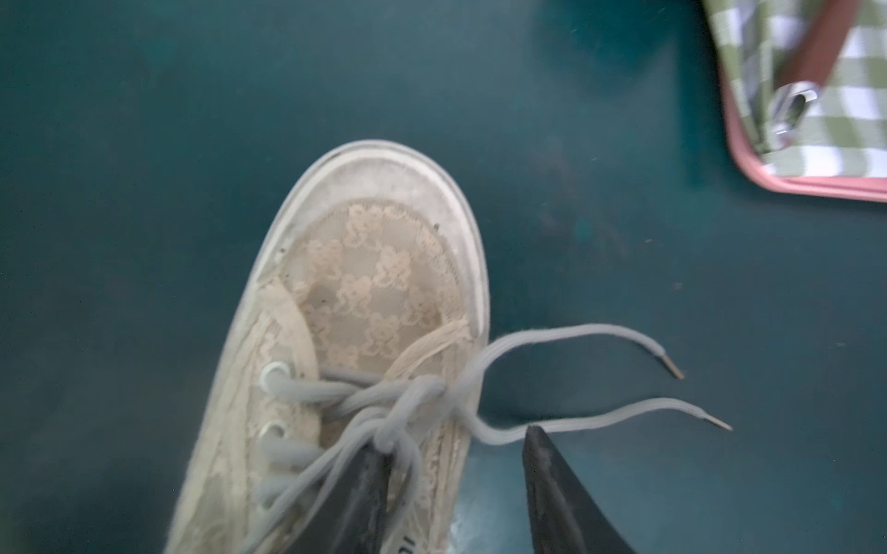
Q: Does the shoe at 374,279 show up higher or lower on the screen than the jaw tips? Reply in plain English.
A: In the image, the shoe at 374,279 appears higher than the jaw tips.
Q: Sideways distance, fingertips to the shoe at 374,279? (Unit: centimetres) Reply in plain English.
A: Compared with the fingertips, the shoe at 374,279 sits off to the side by 3.9 cm to the left.
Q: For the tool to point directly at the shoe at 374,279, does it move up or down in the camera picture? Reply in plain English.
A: Per the wrist feed, pointing the jaws at the shoe at 374,279 needs a move up.
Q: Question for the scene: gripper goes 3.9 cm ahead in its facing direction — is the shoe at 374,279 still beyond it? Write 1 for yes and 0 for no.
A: 1
